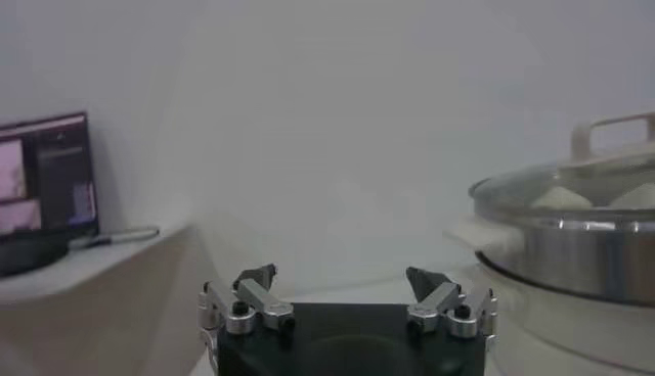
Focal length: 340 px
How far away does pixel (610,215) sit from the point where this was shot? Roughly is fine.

About 24 centimeters.

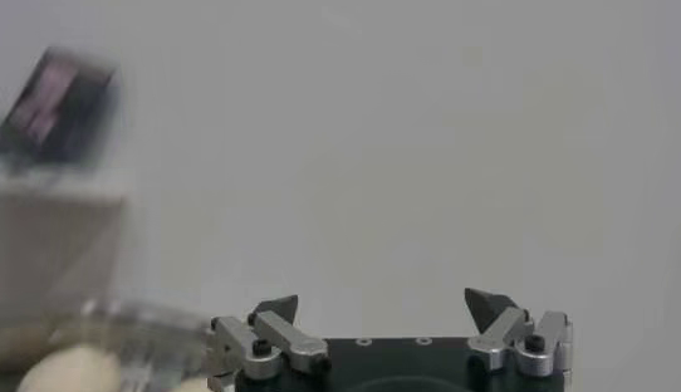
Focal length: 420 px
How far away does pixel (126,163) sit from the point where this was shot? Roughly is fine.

About 99 centimeters.

